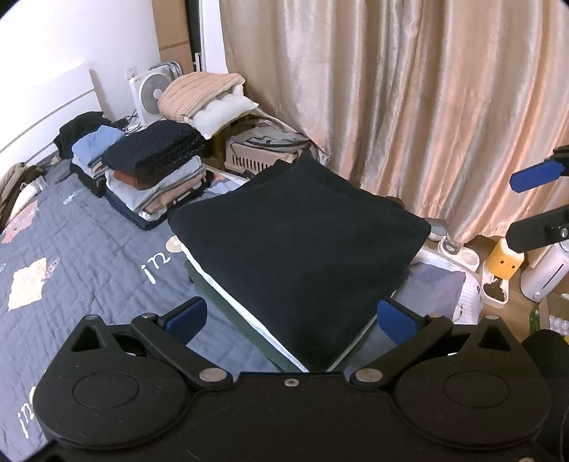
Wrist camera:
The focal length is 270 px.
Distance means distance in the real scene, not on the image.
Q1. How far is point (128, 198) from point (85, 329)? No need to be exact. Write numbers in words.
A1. Sixty-nine centimetres.

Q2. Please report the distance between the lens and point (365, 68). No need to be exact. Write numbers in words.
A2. Eighty-nine centimetres.

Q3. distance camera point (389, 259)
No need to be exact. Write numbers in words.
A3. Thirty-seven centimetres.

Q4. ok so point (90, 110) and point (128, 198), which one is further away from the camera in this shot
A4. Point (90, 110).

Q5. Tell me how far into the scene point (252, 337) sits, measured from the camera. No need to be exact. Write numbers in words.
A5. Forty-one centimetres.

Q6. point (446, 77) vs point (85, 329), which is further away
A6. Point (446, 77).

